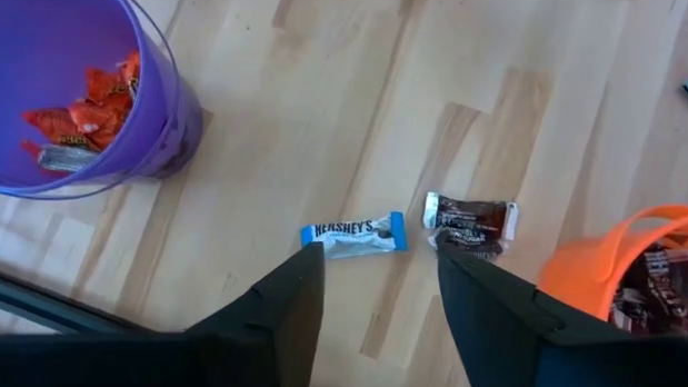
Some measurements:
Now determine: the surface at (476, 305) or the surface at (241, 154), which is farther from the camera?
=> The surface at (241, 154)
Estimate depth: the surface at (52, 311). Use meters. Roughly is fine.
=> 0.31 metres
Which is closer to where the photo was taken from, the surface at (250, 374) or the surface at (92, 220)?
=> The surface at (250, 374)
